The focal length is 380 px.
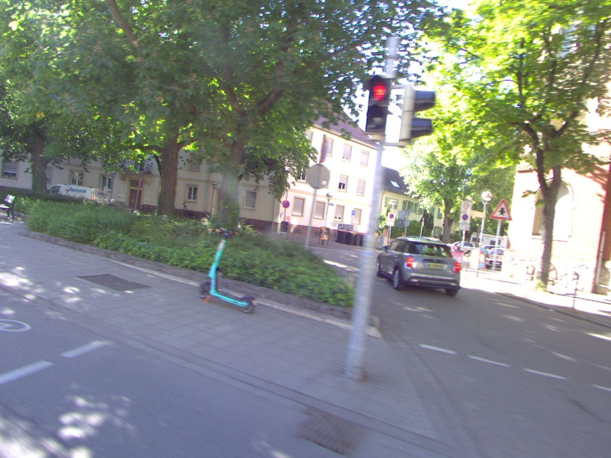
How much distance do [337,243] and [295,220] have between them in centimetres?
564

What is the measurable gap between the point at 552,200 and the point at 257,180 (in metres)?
19.8

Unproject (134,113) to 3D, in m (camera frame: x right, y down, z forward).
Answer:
(-3.28, -2.14, 7.45)

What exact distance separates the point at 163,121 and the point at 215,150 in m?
2.04

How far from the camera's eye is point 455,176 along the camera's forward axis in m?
40.3

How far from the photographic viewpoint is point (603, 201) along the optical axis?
1455 cm

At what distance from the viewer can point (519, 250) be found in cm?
1782

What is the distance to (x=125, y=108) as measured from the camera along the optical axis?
23.3 feet

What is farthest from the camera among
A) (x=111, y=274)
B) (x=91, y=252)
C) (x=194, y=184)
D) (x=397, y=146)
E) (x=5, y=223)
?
(x=194, y=184)

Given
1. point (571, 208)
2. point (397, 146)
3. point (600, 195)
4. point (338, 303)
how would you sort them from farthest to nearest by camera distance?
point (571, 208) → point (600, 195) → point (338, 303) → point (397, 146)

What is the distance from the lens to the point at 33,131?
23488 mm

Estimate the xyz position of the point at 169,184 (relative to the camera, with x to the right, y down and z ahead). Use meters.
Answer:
(-6.32, -2.00, 17.96)

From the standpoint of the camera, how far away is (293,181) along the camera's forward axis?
34.4 meters

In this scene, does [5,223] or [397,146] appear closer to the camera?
[397,146]

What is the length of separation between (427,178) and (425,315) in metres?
35.3

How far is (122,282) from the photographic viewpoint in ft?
23.1

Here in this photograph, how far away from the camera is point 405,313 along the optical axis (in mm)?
7429

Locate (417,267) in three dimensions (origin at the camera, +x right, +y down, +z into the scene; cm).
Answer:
(288, 96, 954)

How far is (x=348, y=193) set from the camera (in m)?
39.1

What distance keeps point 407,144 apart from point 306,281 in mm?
3492

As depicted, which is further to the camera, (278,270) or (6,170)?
(6,170)

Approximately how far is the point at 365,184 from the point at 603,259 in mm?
27453

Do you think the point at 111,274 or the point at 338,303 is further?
the point at 111,274
